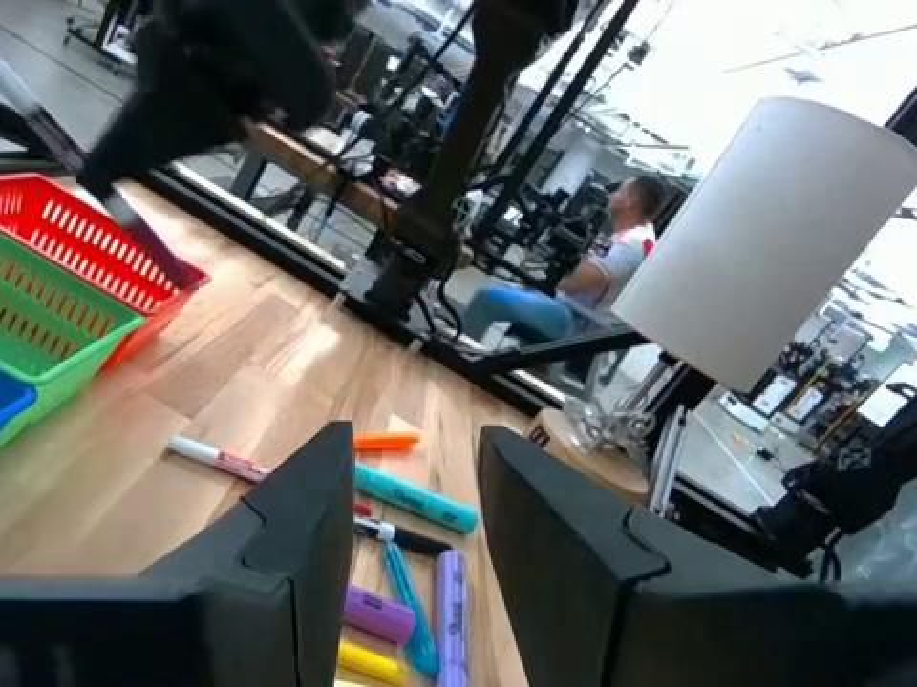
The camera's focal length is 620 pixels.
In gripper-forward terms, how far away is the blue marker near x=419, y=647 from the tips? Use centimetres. 15.7 cm
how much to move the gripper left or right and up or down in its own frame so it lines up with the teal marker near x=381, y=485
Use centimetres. 0.4 cm left, 18.7 cm down
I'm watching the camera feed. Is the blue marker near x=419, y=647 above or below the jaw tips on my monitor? below
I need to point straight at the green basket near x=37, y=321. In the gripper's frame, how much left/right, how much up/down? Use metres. 0.211 m left, 0.055 m down
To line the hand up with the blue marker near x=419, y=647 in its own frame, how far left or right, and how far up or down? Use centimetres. 1.5 cm right, 20.6 cm down
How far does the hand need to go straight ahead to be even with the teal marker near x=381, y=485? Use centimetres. 28.5 cm
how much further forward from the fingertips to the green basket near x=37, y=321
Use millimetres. 255 mm
